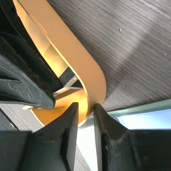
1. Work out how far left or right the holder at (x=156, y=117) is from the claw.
right 0.07 meters
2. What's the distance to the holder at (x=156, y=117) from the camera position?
0.14 meters
